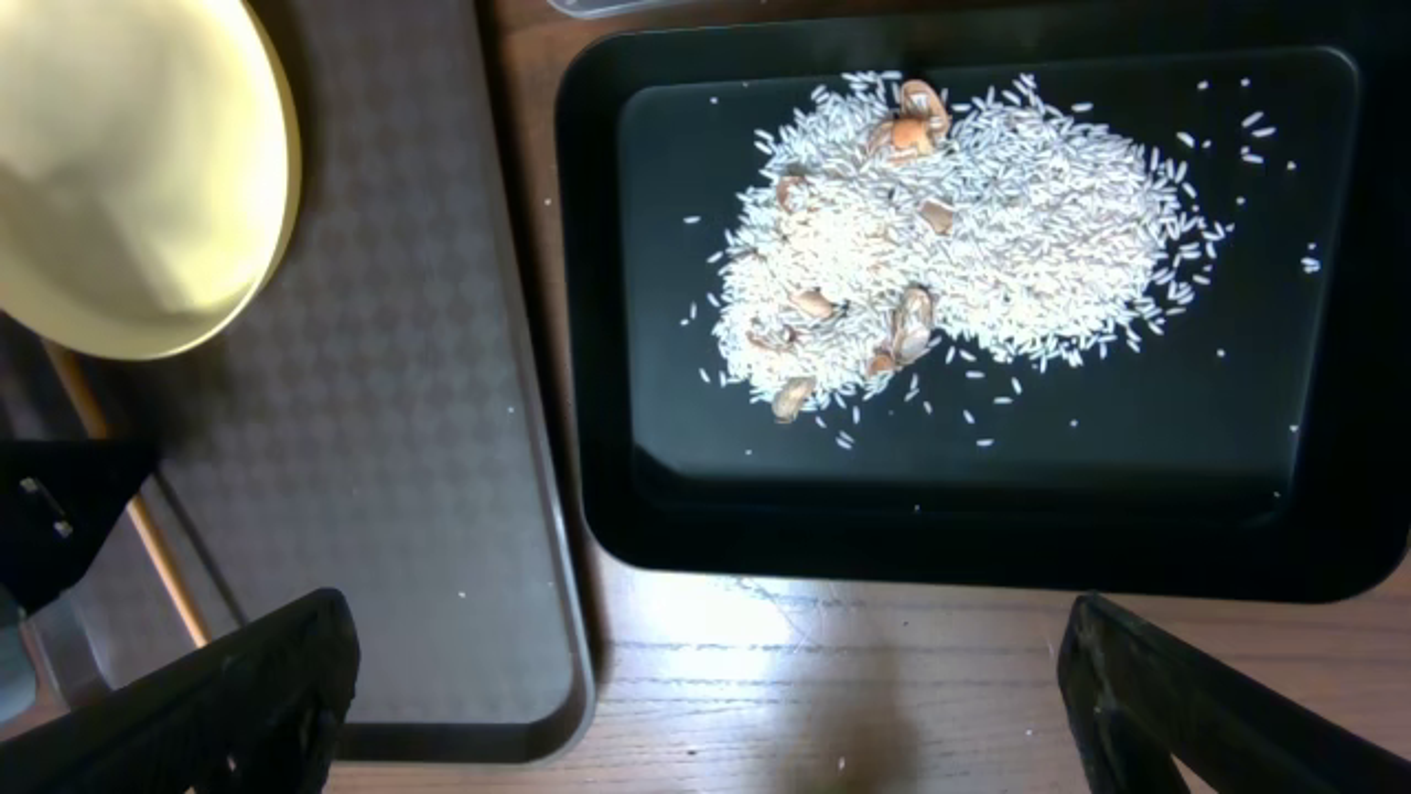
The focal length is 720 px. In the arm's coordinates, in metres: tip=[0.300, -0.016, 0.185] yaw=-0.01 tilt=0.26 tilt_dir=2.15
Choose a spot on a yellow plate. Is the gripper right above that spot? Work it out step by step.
Yellow plate: pixel (148, 129)
Where the gripper would land: (775, 382)
Gap right in the picture ≈ -0.266 m
Gap up in the picture ≈ 0.099 m
Picture right, in the arm's axes = (cos(yaw), sin(yaw)) = (cos(-0.01), sin(-0.01)) = (1.000, -0.010)
Picture up, in the arm's axes = (-sin(yaw), cos(yaw)) = (0.010, 1.000)
Move = gap right × picture right + gap up × picture up = -0.266 × (1.000, -0.010) + 0.099 × (0.010, 1.000) = (-0.265, 0.102) m
Goal = tip + move = (0.300, -0.016) + (-0.265, 0.102) = (0.035, 0.086) m
Length of the move = √((-0.265)² + 0.102²) = 0.284 m
Lined up (within 0.02 m)? 0.284 ≥ 0.02, so no
